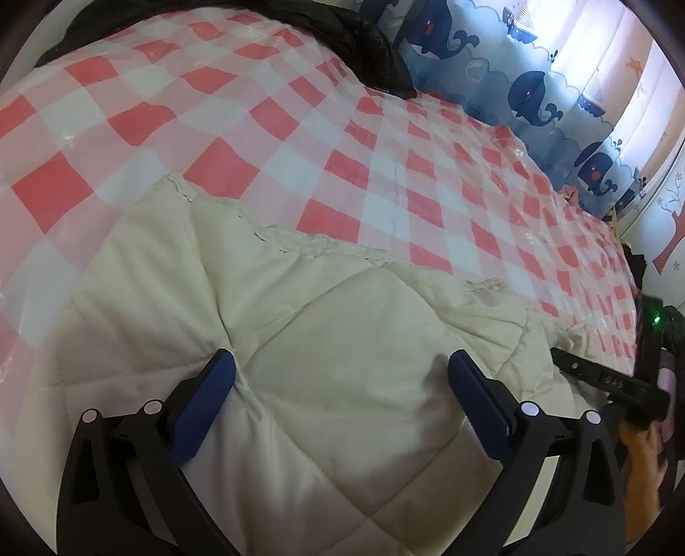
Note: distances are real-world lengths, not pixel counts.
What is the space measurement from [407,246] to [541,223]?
1.508 ft

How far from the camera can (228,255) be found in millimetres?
127

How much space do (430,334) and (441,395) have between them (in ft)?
0.102

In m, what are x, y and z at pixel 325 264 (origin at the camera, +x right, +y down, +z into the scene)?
(-0.006, -0.008, 0.141)

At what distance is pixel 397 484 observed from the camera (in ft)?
0.296

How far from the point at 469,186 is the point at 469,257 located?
193 millimetres

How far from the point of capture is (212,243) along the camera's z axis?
0.128m

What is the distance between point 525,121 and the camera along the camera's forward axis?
2.129 feet

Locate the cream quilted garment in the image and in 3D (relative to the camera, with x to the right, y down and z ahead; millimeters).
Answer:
(325,350), at (-5, 31, 115)

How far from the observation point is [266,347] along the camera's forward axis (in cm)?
11.5

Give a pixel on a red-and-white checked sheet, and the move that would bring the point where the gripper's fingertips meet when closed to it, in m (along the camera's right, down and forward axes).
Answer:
(265, 128), offset (-0.077, -0.198, 0.113)

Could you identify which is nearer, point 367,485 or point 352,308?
point 367,485

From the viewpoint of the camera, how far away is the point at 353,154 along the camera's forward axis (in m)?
0.315

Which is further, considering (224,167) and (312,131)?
(312,131)

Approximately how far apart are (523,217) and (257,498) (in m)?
0.584

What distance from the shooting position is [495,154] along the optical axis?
20.85 inches

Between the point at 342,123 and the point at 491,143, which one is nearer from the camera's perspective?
the point at 342,123

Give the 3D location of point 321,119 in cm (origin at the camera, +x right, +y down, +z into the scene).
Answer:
(-2.1, -21.9, 31.1)

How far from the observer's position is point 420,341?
0.121m

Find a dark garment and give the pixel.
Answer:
[368,47]
